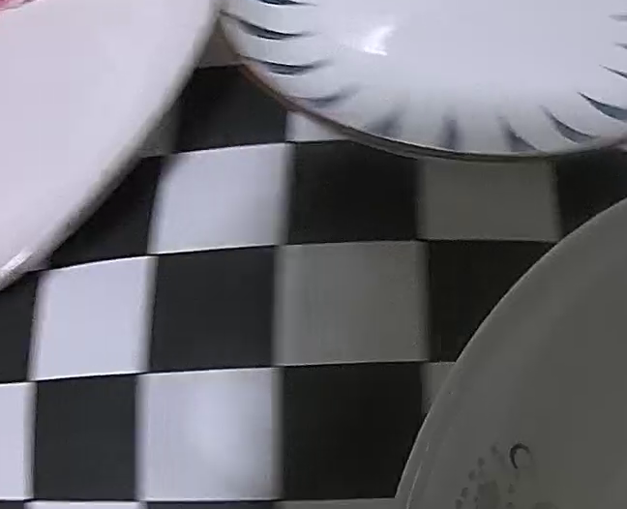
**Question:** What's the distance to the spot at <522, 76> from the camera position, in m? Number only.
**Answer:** 0.221

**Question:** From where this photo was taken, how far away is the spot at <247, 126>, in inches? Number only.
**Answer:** 9.0

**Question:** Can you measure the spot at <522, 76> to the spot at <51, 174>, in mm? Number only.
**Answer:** 193

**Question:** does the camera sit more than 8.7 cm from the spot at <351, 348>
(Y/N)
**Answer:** Y.

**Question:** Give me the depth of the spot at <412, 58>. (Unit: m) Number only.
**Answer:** 0.231

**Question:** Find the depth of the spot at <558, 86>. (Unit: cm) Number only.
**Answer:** 21.8

